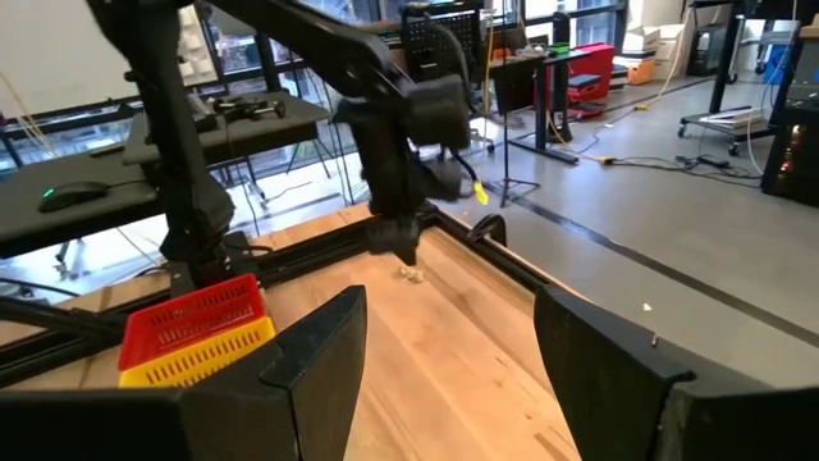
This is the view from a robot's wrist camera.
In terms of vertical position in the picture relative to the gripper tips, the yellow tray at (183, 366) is further down.
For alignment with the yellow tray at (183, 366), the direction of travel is left.
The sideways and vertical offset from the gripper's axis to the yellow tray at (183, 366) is 10.5 inches left and 9.5 inches down.
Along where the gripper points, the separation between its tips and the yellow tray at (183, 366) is 10.6 inches.
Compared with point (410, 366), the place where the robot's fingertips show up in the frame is higher.
